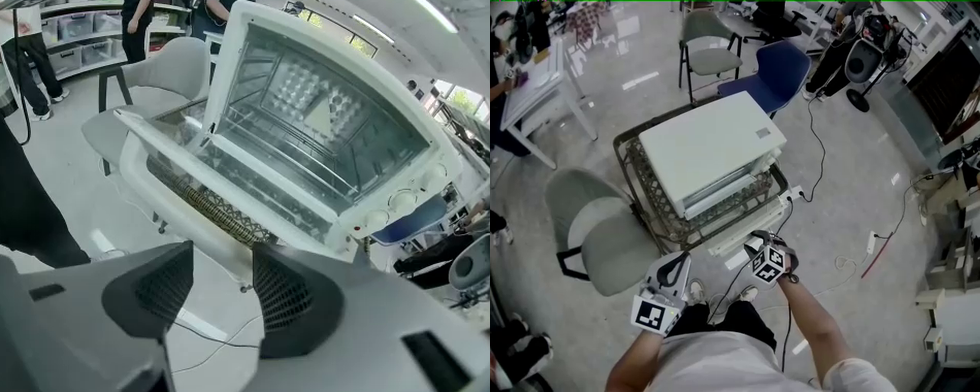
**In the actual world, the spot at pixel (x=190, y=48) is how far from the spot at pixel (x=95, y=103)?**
approx. 1489 millimetres

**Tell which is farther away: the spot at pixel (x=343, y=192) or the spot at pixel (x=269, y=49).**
the spot at pixel (x=343, y=192)

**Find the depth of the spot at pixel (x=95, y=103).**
approx. 1015 millimetres

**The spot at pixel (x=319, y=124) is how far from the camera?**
approx. 360 millimetres

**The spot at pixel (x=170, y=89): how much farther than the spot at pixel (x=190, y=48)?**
approx. 139 millimetres

